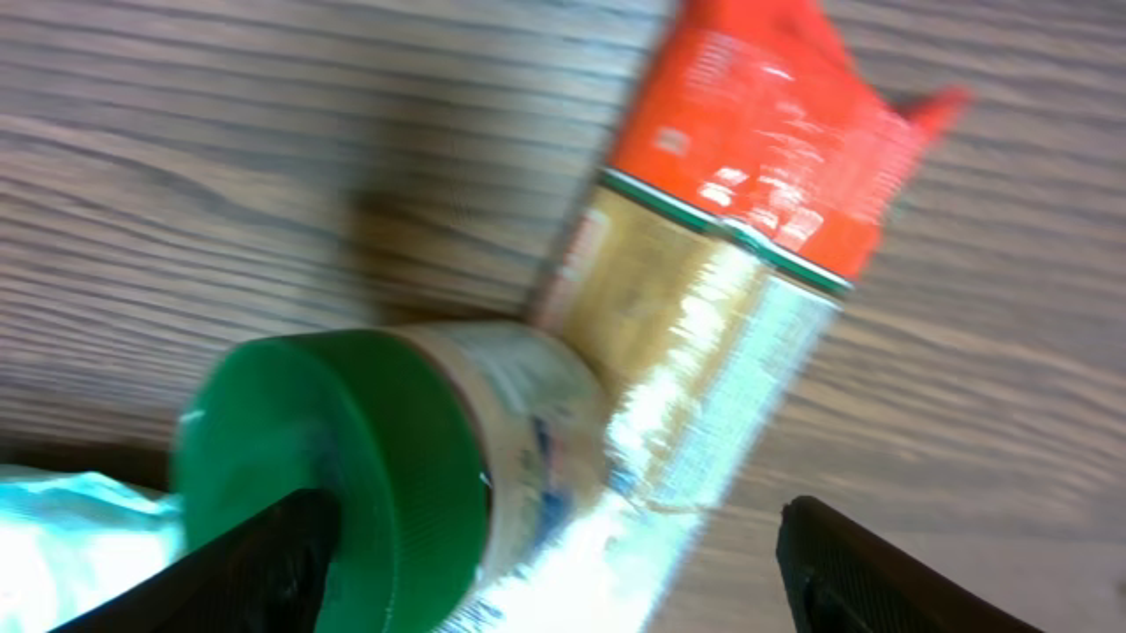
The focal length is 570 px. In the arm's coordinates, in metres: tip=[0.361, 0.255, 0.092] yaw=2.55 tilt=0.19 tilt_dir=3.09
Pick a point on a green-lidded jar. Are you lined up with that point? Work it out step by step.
Green-lidded jar: at (435, 421)
Where the gripper would land: (528, 399)
Error right in the picture ≈ -0.020 m
Error up in the picture ≈ 0.013 m (measured in the arm's xy plane; from this camera angle, the point appears below the landing spot)
Picture right, in the arm's axes = (cos(yaw), sin(yaw)) = (cos(2.55), sin(2.55)) = (-0.830, 0.558)
Picture up, in the arm's axes = (-sin(yaw), cos(yaw)) = (-0.558, -0.830)
Move = error right × picture right + error up × picture up = -0.020 × (-0.830, 0.558) + 0.013 × (-0.558, -0.830) = (0.009, -0.022) m
New position = tip + move = (0.361, 0.255) + (0.009, -0.022) = (0.370, 0.233) m
Length of the move = √(0.009² + (-0.022)²) = 0.024 m
Lined up (within 0.02 m)? 0.024 ≥ 0.02, so no
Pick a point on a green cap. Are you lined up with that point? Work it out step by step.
Green cap: at (326, 410)
Where the gripper would land: (528, 399)
Error right in the picture ≈ -0.038 m
Error up in the picture ≈ 0.018 m
Picture right, in the arm's axes = (cos(yaw), sin(yaw)) = (cos(2.55), sin(2.55)) = (-0.830, 0.558)
Picture up, in the arm's axes = (-sin(yaw), cos(yaw)) = (-0.558, -0.830)
Move = error right × picture right + error up × picture up = -0.038 × (-0.830, 0.558) + 0.018 × (-0.558, -0.830) = (0.021, -0.036) m
New position = tip + move = (0.361, 0.255) + (0.021, -0.036) = (0.382, 0.219) m
Length of the move = √(0.021² + (-0.036)²) = 0.042 m
Lined up (within 0.02 m)? 0.042 ≥ 0.02, so no
